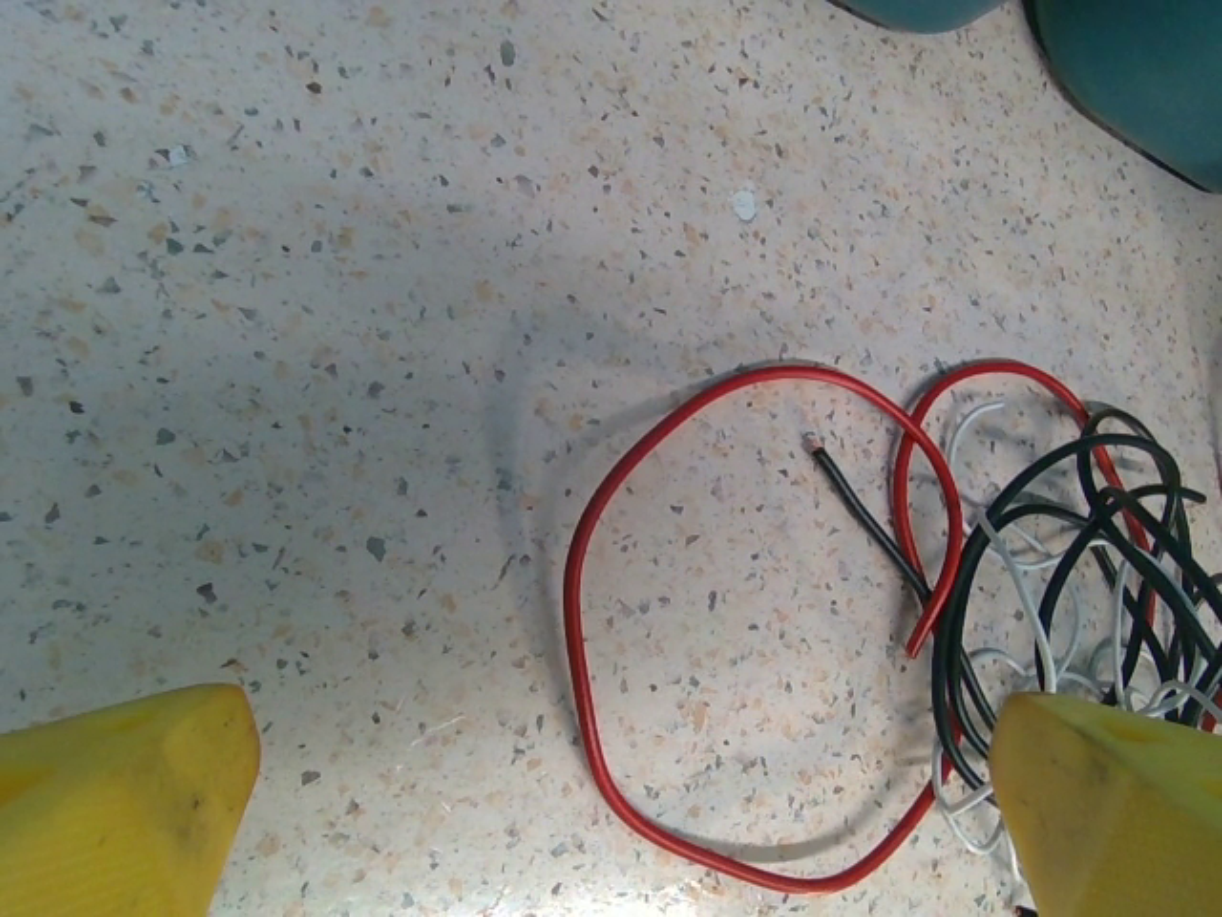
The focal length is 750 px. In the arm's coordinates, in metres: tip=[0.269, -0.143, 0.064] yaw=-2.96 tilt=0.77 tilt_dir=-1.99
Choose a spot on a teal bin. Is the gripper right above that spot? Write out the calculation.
Teal bin: pixel (1138, 62)
Where the gripper would land: (486, 672)
Gap right in the image: about 0.185 m
Gap up in the image: about 0.167 m
Image right, in the arm's axes = (cos(yaw), sin(yaw)) = (cos(-2.96), sin(-2.96)) = (-0.984, -0.181)
Image up, in the arm's axes = (-sin(yaw), cos(yaw)) = (0.181, -0.984)
Move = gap right * image right + gap up * image up = 0.185 * (-0.984, -0.181) + 0.167 * (0.181, -0.984) = (-0.152, -0.198) m
Target = tip + move = (0.269, -0.143) + (-0.152, -0.198) = (0.117, -0.341) m
Distance to move = sqrt((-0.152)^2 + (-0.198)^2) = 0.250 m
Lined up (within 0.02 m)? 0.250 >= 0.02, so no
